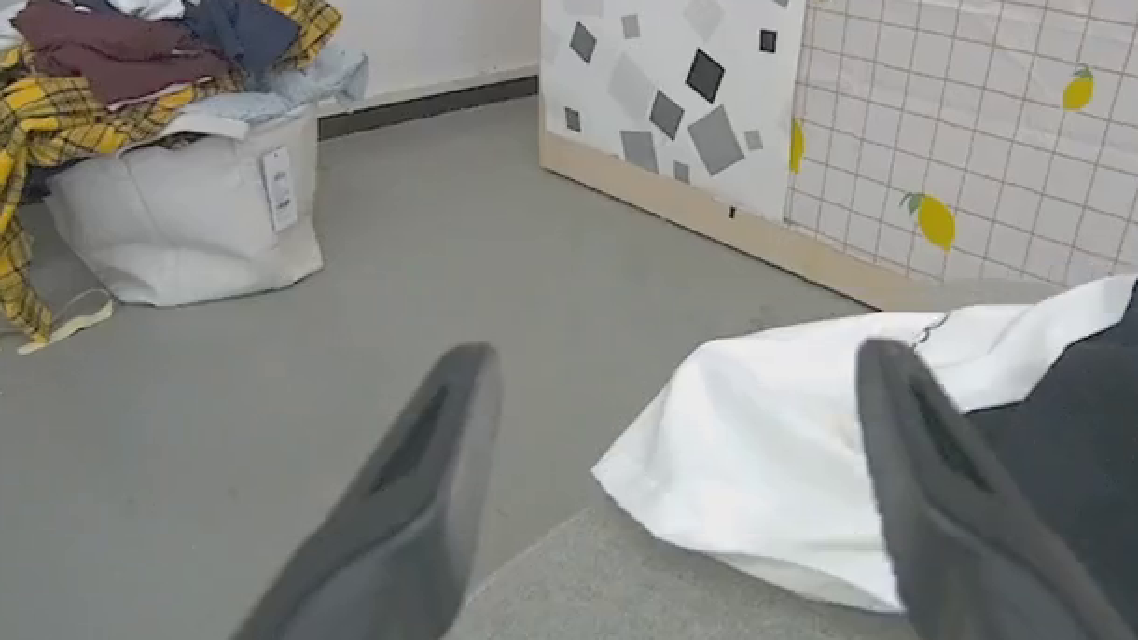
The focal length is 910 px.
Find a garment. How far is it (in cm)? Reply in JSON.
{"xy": [135, 56], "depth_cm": 104.1}
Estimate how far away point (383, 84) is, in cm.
184.4
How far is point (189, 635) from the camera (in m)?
0.77
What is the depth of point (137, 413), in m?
1.04
